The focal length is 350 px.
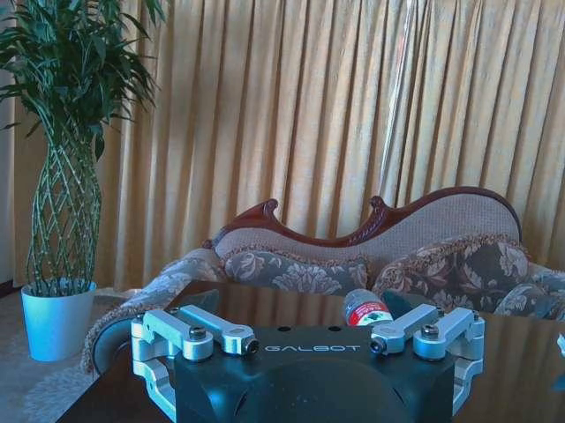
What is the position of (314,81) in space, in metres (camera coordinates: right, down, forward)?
(0.206, -0.892, 2.298)

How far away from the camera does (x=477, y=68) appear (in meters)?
2.319

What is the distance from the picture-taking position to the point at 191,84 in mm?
2312

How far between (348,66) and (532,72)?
4.081 feet

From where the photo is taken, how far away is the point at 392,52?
2273 millimetres

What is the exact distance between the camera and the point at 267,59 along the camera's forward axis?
2292 mm

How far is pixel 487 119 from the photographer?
7.722 feet

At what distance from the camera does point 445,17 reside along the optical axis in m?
2.277

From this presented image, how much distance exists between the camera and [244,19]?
2.261m

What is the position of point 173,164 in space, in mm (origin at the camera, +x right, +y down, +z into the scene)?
(-755, -355, 2383)

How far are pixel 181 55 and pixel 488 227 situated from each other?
2.126m

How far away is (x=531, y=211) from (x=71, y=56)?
291.3cm

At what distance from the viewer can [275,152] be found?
2368 millimetres

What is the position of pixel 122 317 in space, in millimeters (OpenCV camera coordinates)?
(-466, 295, 1001)

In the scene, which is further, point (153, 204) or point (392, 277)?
point (153, 204)

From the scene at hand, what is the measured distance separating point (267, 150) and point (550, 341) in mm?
1976

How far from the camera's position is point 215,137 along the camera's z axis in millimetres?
2364

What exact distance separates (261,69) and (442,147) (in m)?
1.342

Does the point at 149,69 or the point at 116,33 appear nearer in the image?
the point at 116,33

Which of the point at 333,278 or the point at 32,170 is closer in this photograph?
the point at 333,278

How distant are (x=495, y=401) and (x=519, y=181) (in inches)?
96.87
